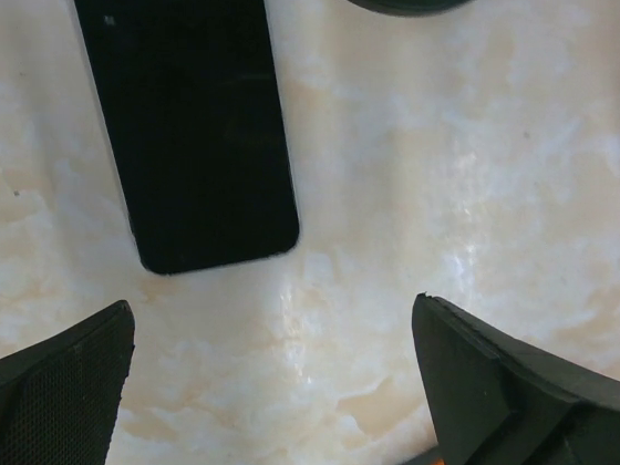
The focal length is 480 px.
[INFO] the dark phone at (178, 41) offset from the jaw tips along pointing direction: 96 mm
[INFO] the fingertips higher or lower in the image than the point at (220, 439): higher
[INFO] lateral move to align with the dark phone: left by 39 mm
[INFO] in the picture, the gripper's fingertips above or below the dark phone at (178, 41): below
